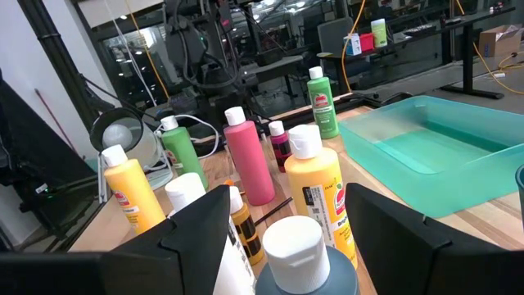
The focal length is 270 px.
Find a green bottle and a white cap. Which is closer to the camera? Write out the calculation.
Green bottle: pixel (181, 152), depth ≈ 50.8 cm
White cap: pixel (293, 244), depth ≈ 12.5 cm
Comparison: 12.5 < 50.8
Answer: white cap
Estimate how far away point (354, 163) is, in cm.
48.7
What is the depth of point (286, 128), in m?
0.77
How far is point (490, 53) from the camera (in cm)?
354.4
